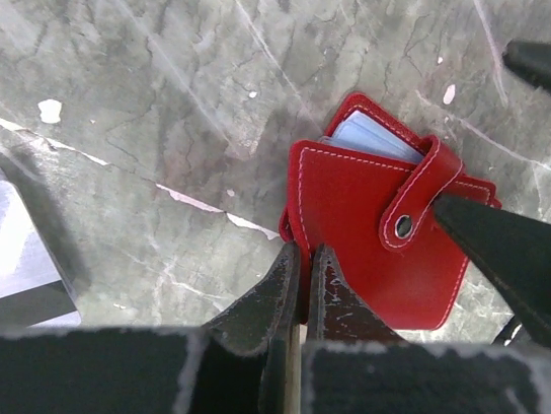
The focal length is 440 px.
What depth would a depth sensor at the camera report for the point at column 516, row 11?

0.164 m.

Which of these is closer to the viewer: the point at column 244, row 52 or the point at column 498, row 202?

The point at column 244, row 52.

Figure out the depth difference between the point at column 399, row 207 and the closer point at column 539, row 55

0.048 m.

Could you check if the point at column 278, row 20 is closer to the camera than 0.3 m? Reply YES or NO.

YES.

Can you tell how far the point at column 336, row 85 is from the camera?

0.157 m.

Now find how far the point at column 336, row 85 is from the point at column 539, row 55.

0.067 m.

